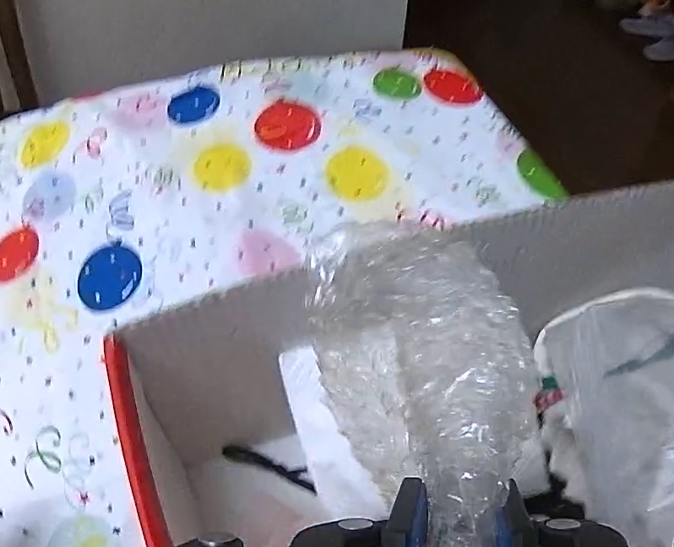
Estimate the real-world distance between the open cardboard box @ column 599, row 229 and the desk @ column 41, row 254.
12.0 inches or so.
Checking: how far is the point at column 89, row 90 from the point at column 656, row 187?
Around 45.3 inches, point to point.
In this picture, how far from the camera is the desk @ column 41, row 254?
Roughly 13.9 inches from the viewpoint.
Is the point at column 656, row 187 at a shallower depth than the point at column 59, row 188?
Yep
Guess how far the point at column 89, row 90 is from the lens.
The point at column 89, row 90 sits about 45.0 inches away.
